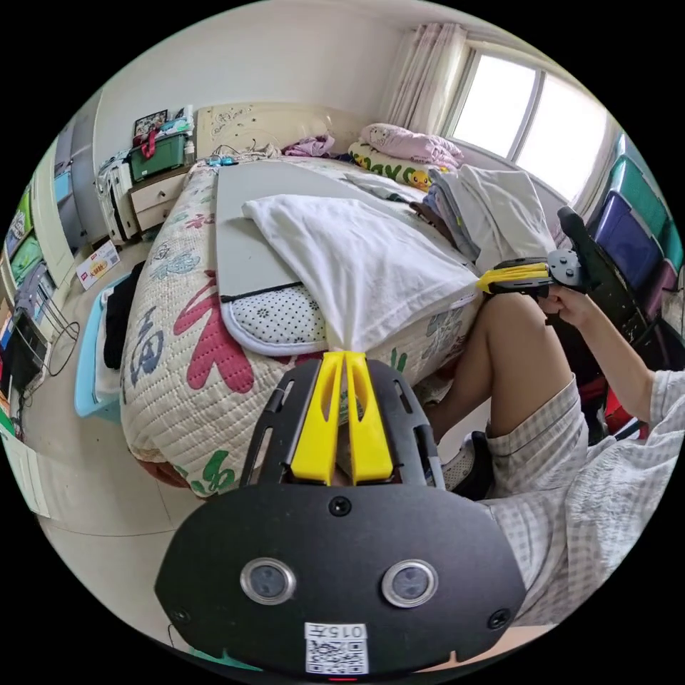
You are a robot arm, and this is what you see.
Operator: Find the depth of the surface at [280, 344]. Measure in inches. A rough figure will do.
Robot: 8 in.
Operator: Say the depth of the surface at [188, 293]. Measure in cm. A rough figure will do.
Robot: 21 cm.
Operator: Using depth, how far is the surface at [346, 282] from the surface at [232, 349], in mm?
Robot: 150 mm.
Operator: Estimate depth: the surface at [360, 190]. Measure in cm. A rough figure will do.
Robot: 68 cm.
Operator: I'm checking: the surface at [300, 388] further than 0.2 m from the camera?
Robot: No.
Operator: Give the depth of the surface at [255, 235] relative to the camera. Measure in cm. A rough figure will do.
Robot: 30 cm.
